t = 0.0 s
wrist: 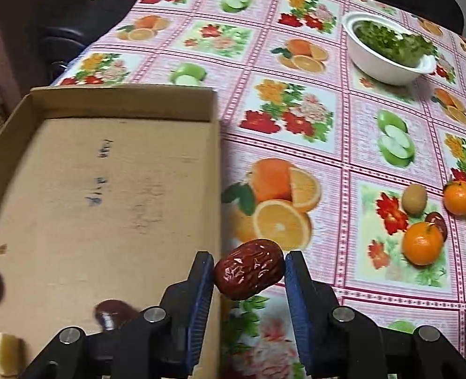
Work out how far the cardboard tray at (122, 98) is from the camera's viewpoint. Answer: 0.253 m
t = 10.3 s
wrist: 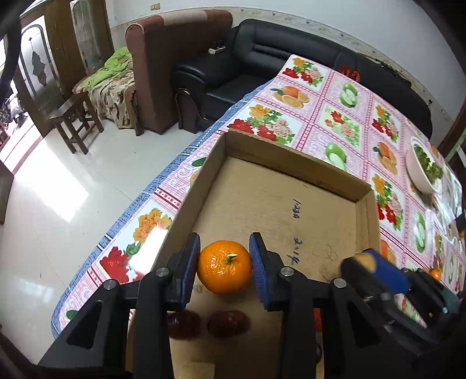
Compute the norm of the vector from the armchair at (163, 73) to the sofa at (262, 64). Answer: 0.711 m
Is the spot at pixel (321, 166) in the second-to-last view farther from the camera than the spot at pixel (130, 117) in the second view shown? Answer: No
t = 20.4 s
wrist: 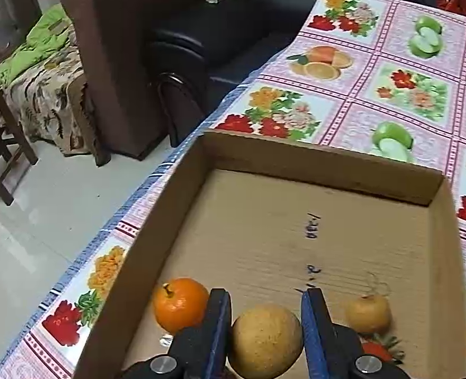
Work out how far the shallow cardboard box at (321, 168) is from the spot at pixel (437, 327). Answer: 0.148 m
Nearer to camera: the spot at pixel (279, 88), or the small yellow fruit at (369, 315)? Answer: The small yellow fruit at (369, 315)
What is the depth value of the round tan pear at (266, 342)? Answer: 0.103 m
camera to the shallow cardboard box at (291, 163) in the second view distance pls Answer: 0.195 m
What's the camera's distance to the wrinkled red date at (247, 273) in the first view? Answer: 0.112 m
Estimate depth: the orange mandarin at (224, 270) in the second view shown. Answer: 0.096 m
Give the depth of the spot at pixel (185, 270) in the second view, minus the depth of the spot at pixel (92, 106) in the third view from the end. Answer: -0.175 m
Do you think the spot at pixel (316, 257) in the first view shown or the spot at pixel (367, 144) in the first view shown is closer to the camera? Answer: The spot at pixel (316, 257) in the first view shown
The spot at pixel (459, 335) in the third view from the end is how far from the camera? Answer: 0.159 m
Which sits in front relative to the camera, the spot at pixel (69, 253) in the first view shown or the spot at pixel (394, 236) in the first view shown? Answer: The spot at pixel (69, 253) in the first view shown
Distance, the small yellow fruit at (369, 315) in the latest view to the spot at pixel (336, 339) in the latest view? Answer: 0.104 m
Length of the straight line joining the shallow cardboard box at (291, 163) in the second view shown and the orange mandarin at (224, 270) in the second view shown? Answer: 0.147 m
